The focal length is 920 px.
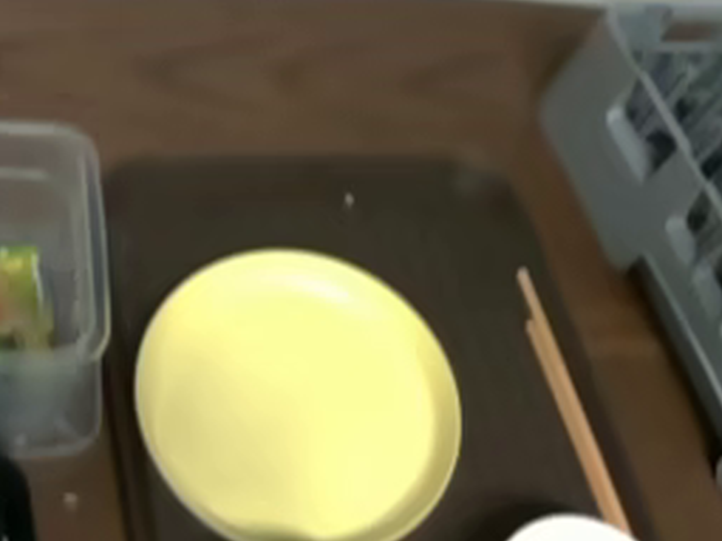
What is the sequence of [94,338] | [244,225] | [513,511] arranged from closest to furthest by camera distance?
[94,338] → [513,511] → [244,225]

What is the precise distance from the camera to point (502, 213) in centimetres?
64.8

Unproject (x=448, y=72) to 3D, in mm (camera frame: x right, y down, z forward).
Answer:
(67, -154, 721)

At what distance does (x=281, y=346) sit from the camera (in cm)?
53.4

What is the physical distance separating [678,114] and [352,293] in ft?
1.123

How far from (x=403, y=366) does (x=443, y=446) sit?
5.6 centimetres

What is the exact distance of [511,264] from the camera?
24.77 inches

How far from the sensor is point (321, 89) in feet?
2.182

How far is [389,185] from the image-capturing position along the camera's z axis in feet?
2.063

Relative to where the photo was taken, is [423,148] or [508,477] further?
[423,148]

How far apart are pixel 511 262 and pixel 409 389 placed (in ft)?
0.447

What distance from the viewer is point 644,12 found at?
2.209 feet

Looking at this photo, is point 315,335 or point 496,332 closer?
point 315,335

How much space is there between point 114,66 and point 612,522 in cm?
42.9

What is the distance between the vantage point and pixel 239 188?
1.923ft

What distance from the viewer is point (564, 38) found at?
793 mm

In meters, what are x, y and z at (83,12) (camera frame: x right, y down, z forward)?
(-0.191, -0.177, 0.627)

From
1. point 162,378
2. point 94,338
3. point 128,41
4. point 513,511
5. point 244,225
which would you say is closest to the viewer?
point 94,338

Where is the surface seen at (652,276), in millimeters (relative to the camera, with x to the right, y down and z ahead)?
(198, 4, 632)

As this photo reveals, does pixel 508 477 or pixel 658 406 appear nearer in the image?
pixel 508 477

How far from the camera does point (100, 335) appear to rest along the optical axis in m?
0.398

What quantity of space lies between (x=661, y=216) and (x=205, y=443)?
13.35 inches

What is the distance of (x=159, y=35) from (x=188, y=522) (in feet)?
1.133
